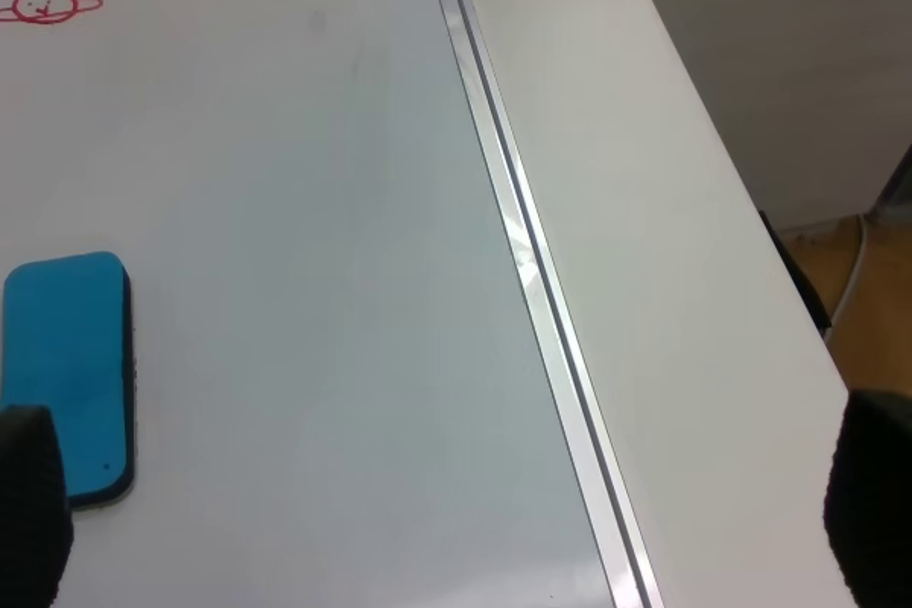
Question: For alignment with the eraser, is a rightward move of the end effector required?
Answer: No.

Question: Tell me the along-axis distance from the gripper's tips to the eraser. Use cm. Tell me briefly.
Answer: The along-axis distance from the fingertips to the eraser works out to 25.1 cm.

